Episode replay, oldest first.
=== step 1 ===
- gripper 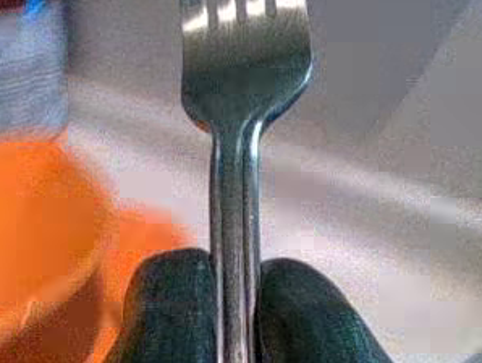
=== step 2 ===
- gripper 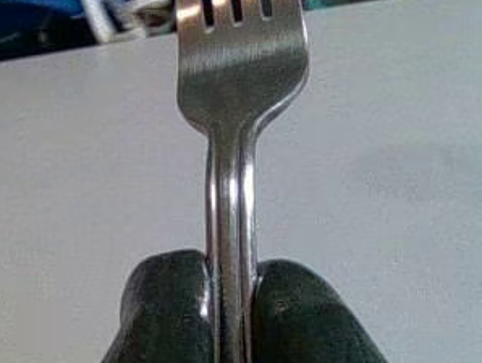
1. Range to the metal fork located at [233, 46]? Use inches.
4.9
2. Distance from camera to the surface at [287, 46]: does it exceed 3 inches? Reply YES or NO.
YES
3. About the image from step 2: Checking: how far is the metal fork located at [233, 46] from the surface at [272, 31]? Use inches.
0.3
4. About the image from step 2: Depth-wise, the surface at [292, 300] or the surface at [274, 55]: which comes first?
surface at [292, 300]
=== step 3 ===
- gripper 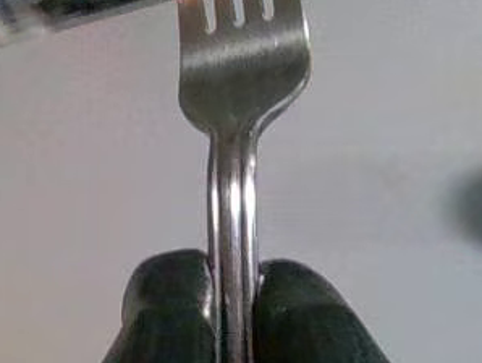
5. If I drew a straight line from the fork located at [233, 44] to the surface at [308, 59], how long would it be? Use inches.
0.5
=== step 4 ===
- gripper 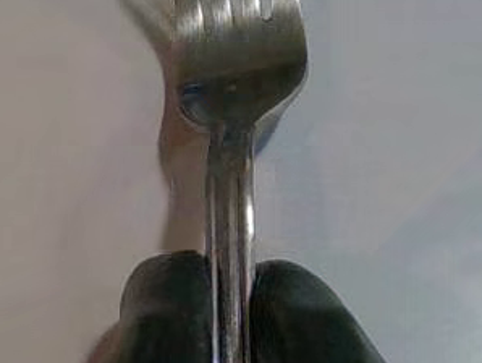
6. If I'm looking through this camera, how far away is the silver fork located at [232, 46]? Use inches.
4.8
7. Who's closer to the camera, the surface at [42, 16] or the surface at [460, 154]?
surface at [460, 154]
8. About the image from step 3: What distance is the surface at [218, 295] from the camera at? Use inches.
3.4
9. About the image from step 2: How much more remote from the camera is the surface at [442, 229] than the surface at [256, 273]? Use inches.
11.7
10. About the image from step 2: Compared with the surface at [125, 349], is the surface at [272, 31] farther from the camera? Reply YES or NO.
YES
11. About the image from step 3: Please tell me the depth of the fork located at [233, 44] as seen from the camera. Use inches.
4.8
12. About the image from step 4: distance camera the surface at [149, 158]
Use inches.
4.9
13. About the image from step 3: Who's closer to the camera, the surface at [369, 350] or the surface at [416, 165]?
surface at [369, 350]
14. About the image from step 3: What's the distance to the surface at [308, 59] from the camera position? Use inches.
4.7
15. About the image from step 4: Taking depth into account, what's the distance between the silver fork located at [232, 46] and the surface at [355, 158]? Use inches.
1.2
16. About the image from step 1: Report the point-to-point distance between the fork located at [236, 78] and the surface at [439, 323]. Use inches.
7.6
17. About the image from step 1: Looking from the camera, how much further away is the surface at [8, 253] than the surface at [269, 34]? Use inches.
5.5
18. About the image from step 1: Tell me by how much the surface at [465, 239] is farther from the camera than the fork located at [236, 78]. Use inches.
6.9
